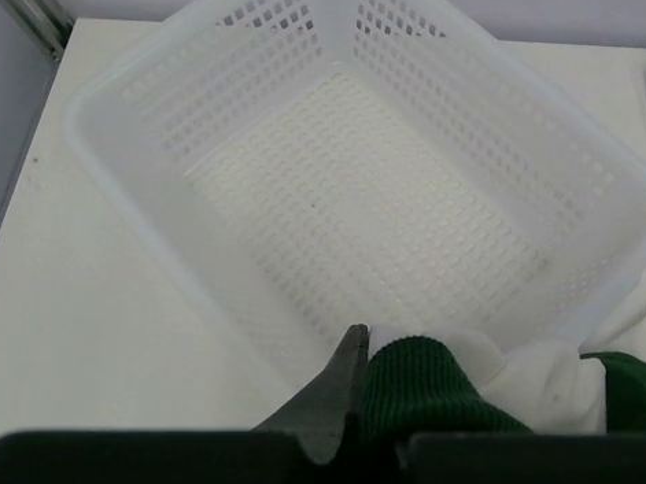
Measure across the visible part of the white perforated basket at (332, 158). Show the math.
True span ≈ 26.1 cm
Edges: (205, 313), (523, 64)
Span in pixels = sqrt((523 - 205)^2 + (313 - 64)^2) = 404 px
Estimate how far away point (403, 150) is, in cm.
45.3
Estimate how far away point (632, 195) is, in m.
0.34
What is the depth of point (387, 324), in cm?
40.4
